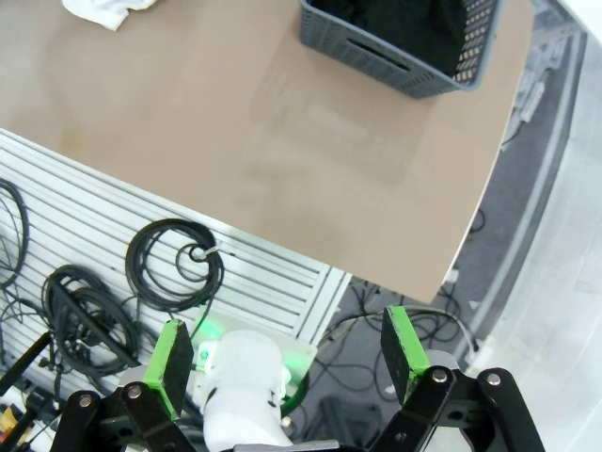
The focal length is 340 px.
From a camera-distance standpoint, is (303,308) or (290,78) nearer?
(290,78)

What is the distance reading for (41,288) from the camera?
1.811 ft

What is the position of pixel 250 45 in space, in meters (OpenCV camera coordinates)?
(-0.067, -0.252, 0.407)

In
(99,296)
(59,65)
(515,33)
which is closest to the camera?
(59,65)

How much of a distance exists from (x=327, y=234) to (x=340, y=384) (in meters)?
1.32

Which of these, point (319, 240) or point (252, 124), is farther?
point (319, 240)

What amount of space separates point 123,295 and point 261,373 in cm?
30.5

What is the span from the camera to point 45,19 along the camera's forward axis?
35.3cm

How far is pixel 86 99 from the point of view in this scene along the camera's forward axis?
393 mm

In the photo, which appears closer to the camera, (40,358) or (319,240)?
(319,240)

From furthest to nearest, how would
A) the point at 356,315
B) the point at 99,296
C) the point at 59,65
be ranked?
1. the point at 356,315
2. the point at 99,296
3. the point at 59,65

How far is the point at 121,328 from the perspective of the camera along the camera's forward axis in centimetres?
59.5

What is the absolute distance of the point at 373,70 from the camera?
0.40 m

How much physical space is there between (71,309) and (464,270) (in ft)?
5.05

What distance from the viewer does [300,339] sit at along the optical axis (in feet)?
2.12

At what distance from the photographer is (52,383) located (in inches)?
23.84

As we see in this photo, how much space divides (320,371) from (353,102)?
136.0cm

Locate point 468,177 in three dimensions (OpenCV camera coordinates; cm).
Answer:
(25.3, -8.6, 47.1)

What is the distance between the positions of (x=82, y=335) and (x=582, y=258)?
5.694 feet

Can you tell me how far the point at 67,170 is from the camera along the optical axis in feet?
1.76

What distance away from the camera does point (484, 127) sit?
1.508ft

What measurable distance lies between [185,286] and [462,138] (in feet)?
1.73

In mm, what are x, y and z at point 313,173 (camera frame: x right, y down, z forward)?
(16, -80, 448)
